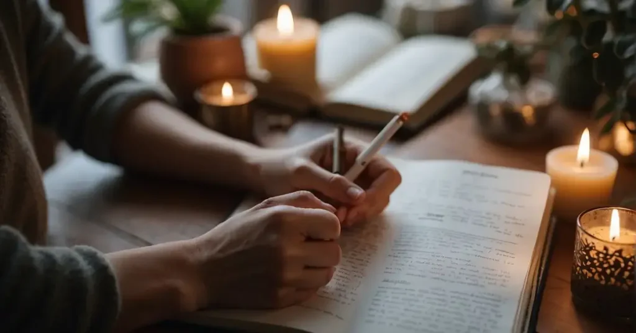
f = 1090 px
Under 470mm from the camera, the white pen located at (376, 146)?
no
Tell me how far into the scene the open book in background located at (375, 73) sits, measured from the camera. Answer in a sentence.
The camera is 1423mm from the open book in background located at (375, 73).
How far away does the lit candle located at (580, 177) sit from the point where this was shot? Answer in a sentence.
I'd estimate 1133mm.
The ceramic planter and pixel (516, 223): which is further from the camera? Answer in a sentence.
I think the ceramic planter.
